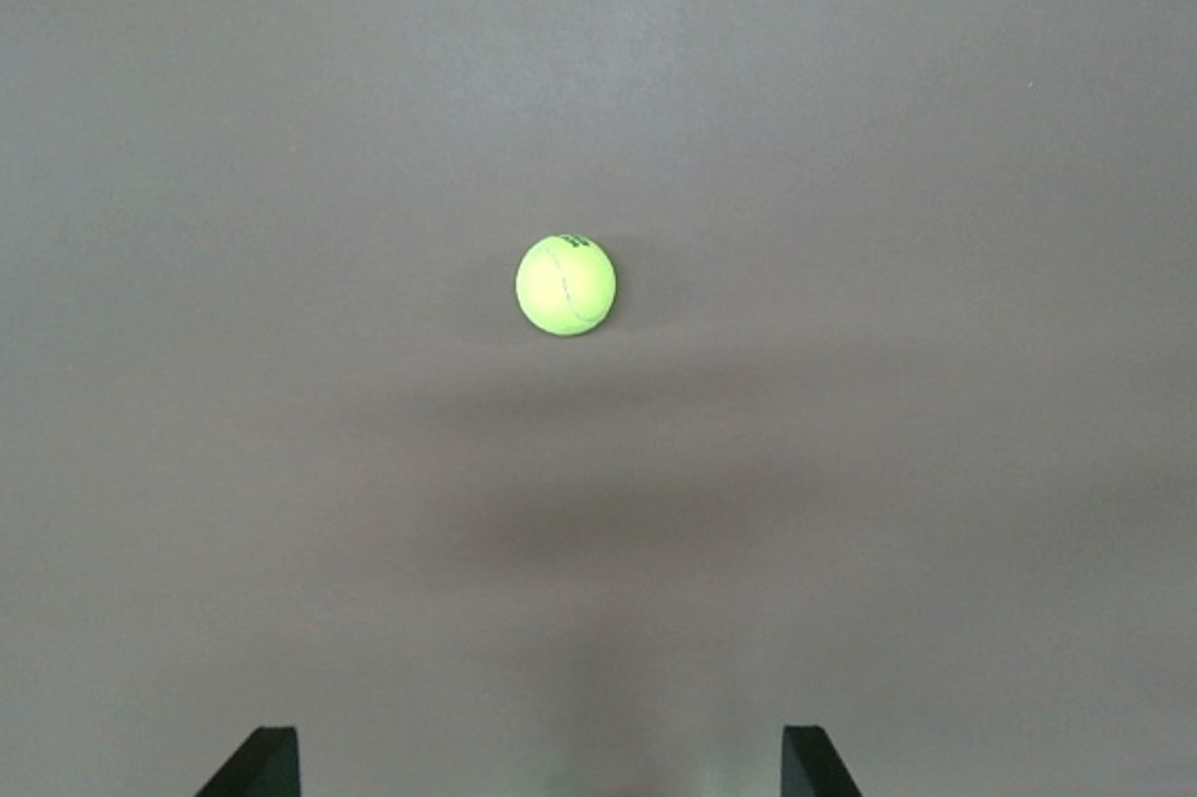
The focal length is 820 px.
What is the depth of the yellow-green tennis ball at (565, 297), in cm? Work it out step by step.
Actual span ~ 6.5 cm
Edge pixels: (565, 235), (565, 335)
Span in the image = 335 - 235 = 100 px
Distance = focal length * actual span / span in the image = 820 * 6.5 / 100 = 53.3 cm
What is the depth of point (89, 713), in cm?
70.3
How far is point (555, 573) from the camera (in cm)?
64.4
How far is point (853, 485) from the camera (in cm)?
61.2
